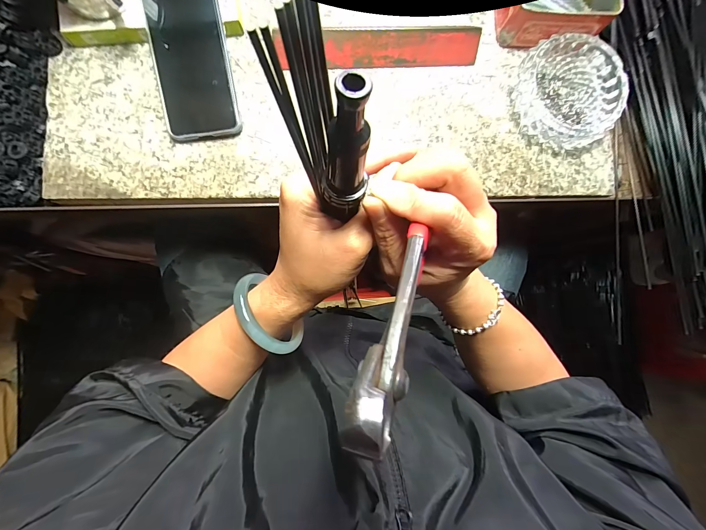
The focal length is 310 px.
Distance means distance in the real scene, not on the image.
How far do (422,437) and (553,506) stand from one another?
0.286ft

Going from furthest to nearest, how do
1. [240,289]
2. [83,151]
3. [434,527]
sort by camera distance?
[83,151], [240,289], [434,527]

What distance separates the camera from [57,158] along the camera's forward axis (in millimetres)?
318

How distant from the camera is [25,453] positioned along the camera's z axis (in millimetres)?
197

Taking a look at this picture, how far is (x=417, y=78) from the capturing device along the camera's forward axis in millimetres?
359

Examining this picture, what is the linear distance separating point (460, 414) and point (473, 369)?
5.4cm

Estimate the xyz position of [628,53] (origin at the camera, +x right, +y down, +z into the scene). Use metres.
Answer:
(0.335, -0.257, 0.374)

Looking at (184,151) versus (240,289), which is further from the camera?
(184,151)

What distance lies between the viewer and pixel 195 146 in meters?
0.331

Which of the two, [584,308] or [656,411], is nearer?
[584,308]

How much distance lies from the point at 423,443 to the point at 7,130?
51.0cm

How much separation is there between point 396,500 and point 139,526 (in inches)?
5.24

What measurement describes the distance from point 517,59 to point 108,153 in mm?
476

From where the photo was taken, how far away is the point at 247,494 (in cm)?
17.3

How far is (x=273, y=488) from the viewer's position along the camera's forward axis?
0.188m

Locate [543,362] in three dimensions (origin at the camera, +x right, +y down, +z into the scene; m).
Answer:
(0.173, 0.088, 0.280)

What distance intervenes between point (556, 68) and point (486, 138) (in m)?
0.120

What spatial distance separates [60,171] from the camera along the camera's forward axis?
318mm

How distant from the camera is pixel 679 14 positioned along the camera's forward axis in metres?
0.345

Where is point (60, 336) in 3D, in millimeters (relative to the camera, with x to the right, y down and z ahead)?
(-840, 206, 886)

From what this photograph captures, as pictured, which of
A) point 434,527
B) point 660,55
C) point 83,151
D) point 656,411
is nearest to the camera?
point 434,527

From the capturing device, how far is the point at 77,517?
0.172 metres

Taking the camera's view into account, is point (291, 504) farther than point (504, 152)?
No
